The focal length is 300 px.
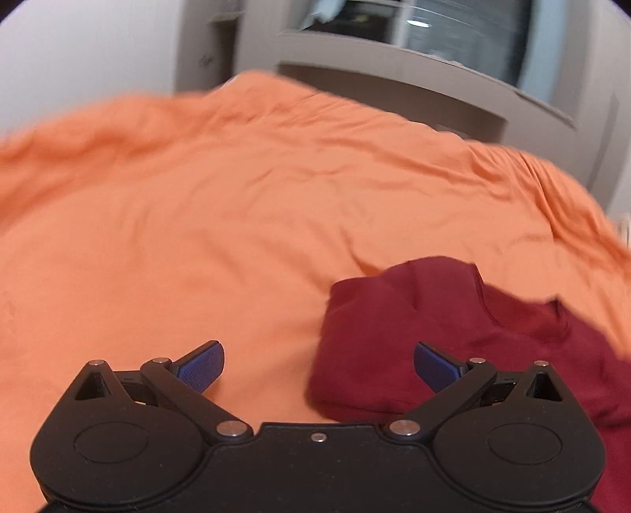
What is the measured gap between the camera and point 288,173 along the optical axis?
553mm

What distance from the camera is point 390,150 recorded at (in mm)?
722

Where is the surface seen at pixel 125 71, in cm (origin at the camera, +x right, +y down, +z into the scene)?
(-97.3, -100.7, 96.2)

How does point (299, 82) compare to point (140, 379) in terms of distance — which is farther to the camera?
point (299, 82)

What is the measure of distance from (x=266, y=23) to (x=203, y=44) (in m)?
0.447

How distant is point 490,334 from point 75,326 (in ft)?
1.200

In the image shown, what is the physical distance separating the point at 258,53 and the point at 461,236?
162.7 centimetres

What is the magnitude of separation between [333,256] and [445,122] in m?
1.621

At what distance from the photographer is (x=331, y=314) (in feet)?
0.834

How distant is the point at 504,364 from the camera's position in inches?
8.98

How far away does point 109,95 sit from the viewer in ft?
3.142

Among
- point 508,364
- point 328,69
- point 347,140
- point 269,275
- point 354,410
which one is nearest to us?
point 354,410

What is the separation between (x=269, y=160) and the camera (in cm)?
57.9

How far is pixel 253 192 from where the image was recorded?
0.441m

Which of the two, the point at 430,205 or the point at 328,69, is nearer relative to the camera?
the point at 430,205

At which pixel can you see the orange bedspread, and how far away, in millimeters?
(197,217), 358 millimeters

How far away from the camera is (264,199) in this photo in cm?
43.7

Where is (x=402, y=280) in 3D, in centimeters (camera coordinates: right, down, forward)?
(8.5, 0.8, 30.1)
